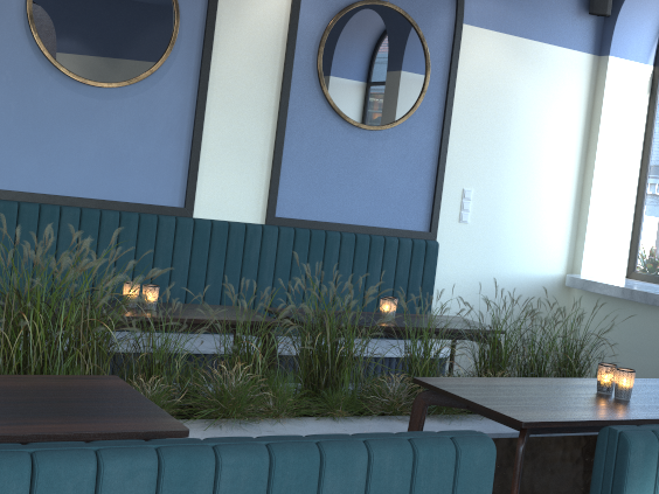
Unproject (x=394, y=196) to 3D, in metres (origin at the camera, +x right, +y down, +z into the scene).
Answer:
(0.44, -0.34, 7.05)

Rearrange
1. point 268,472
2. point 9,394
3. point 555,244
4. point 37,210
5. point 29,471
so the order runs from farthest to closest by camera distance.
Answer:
1. point 555,244
2. point 37,210
3. point 9,394
4. point 268,472
5. point 29,471

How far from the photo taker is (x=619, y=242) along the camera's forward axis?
26.0 feet

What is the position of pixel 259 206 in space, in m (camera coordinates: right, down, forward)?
(-0.43, -0.26, 6.61)

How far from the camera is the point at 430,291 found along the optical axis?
718cm

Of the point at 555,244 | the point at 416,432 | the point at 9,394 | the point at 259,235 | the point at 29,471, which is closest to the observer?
the point at 29,471

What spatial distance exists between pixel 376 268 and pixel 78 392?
12.9 feet

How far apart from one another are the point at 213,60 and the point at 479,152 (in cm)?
207

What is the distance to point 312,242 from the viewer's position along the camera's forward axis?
6718mm

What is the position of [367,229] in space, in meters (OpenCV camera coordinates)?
(0.26, -0.12, 6.96)

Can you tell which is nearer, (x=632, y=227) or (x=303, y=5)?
(x=303, y=5)

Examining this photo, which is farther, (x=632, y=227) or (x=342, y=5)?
(x=632, y=227)

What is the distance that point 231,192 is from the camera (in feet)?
21.4

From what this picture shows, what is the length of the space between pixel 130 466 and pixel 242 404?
2.26 metres

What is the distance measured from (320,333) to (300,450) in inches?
97.5

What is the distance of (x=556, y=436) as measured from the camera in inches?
185

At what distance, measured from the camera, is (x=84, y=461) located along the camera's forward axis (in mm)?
1867

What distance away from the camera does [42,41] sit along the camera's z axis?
5.89 m

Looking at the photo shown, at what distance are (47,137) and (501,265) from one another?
3.32 meters

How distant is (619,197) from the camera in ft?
25.8

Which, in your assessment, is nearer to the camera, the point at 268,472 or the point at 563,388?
the point at 268,472

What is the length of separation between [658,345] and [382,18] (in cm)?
293

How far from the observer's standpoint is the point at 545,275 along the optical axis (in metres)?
7.74
